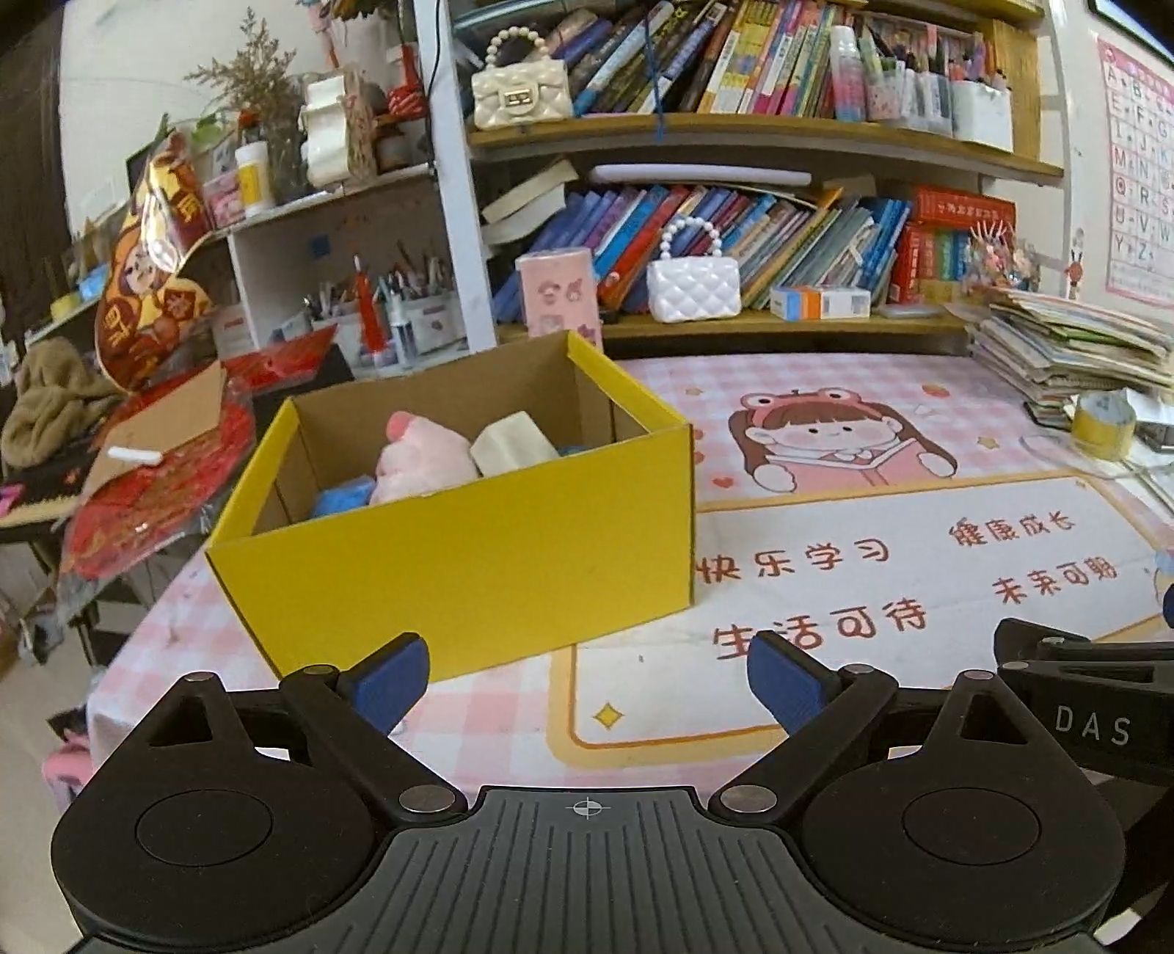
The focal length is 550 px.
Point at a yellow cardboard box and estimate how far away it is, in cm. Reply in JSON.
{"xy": [469, 557], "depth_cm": 25.1}
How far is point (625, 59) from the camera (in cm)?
54.3
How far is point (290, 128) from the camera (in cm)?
63.2
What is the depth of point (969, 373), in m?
0.606
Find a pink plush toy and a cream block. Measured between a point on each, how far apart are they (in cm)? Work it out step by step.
Pink plush toy: pixel (422, 461), depth ≈ 32.2 cm
Cream block: pixel (509, 448), depth ≈ 33.7 cm
Difference across the image ≈ 5.3 cm
Depth difference = 33.7 − 32.2 = 1.5 cm
Total distance = √(difference across the image² + depth difference²) = √(5.3² + 1.5²) = 5.5 cm
